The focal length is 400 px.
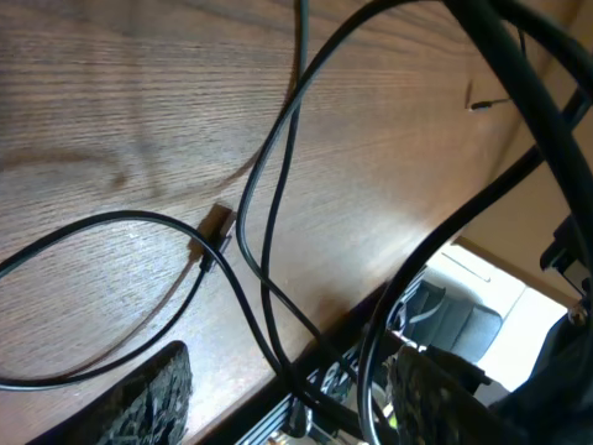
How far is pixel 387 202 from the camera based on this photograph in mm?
401

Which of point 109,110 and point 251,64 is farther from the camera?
point 251,64

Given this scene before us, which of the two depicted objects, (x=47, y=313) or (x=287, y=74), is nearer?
(x=47, y=313)

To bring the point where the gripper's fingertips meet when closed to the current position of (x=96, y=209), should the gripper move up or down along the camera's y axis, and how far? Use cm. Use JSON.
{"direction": "up", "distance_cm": 3.9}

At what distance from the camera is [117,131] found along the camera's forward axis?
0.470 ft

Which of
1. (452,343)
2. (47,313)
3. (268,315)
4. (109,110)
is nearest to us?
(109,110)

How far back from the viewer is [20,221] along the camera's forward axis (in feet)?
0.434

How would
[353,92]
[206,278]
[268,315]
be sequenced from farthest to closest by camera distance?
[268,315] > [353,92] > [206,278]

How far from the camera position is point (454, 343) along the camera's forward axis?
2539 mm

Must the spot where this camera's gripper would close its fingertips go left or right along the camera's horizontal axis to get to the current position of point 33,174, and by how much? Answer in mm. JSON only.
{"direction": "left", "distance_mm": 84}

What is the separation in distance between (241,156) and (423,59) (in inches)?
7.31

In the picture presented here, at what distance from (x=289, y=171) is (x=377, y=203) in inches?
6.43

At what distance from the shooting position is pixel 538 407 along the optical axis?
0.081 m

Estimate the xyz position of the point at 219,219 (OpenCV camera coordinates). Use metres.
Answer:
(-0.040, -0.002, 0.211)

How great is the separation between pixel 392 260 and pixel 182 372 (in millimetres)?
464

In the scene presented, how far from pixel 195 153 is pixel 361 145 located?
0.501ft

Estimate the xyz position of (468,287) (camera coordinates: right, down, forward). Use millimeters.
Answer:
(1125, 423, 2597)

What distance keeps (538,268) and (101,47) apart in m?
0.939

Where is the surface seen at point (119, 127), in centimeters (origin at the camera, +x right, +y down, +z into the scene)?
(-6.3, -3.4, 14.3)

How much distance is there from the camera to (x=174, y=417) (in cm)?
8.0

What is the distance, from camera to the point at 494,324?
2.485m

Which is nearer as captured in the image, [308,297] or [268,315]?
[268,315]

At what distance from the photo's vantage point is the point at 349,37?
220mm

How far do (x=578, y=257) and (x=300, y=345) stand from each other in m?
0.299

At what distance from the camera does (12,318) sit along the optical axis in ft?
0.483

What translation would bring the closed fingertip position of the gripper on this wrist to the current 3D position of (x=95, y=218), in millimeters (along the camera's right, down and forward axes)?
(-76, -36, 57)

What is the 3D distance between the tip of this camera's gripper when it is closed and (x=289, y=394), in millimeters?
339
